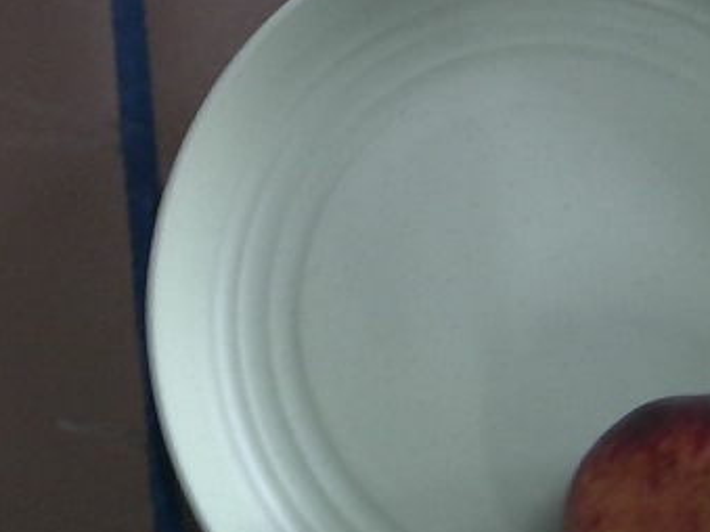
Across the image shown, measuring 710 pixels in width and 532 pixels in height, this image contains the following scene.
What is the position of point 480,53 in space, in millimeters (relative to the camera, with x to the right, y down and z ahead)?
(36, -61, 279)

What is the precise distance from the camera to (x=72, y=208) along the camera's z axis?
0.914ft

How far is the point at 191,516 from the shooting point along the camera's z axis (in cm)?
26.9

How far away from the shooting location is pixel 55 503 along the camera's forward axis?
267mm

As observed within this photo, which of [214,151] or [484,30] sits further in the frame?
[484,30]

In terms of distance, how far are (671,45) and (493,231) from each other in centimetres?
7.4

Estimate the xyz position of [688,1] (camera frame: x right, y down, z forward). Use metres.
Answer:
(0.094, -0.075, 0.279)

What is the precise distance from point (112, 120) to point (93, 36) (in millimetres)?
27

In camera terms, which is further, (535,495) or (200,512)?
(535,495)

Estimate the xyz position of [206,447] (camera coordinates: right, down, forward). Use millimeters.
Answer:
(-38, 47, 249)

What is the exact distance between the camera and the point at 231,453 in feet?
0.83

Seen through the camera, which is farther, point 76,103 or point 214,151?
point 76,103

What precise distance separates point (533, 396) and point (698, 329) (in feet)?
0.17

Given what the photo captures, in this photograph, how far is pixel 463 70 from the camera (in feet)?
0.92

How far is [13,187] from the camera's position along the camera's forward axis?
0.912 feet

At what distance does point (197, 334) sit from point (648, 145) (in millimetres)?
139

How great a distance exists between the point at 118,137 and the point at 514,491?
0.15m

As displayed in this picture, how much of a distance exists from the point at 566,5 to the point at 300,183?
0.09 meters

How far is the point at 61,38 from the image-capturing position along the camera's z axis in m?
0.28

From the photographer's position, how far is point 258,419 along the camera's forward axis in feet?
0.84

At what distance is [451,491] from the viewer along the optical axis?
266 millimetres
